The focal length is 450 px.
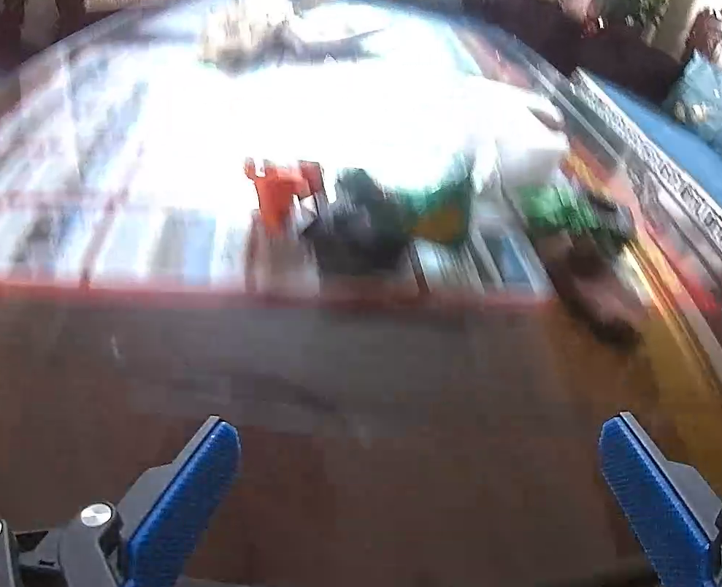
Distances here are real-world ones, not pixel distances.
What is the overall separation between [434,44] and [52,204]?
779 mm

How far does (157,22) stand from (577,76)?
143.8 centimetres

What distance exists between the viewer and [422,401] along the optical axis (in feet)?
0.715

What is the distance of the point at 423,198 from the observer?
0.841 feet

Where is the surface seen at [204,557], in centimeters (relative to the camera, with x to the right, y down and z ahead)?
(-6.4, 10.2, 14.7)

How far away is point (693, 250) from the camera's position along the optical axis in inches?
15.92

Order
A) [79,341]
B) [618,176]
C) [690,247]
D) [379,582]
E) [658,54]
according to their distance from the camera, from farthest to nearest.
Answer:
[658,54] → [618,176] → [690,247] → [79,341] → [379,582]

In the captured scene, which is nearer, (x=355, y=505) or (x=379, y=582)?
(x=379, y=582)

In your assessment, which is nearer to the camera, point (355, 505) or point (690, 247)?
point (355, 505)

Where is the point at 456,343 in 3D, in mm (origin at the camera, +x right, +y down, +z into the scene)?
(54, 28, 249)

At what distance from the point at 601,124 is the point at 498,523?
28.64 inches

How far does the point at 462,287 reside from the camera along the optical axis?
28.4 centimetres

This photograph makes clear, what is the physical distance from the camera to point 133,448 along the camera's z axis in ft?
0.565

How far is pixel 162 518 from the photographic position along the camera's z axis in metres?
0.073

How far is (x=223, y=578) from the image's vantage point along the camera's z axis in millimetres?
142

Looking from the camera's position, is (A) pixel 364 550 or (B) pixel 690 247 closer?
(A) pixel 364 550

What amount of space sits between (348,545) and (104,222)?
250mm

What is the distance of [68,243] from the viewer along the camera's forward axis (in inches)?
9.80

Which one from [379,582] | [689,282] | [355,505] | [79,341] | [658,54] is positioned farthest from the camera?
[658,54]

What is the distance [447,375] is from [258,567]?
13.6 cm

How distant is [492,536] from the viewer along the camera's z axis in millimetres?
170

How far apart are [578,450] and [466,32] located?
1139 millimetres

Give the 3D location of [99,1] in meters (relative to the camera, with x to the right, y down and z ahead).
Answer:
(-1.107, -1.158, 1.300)
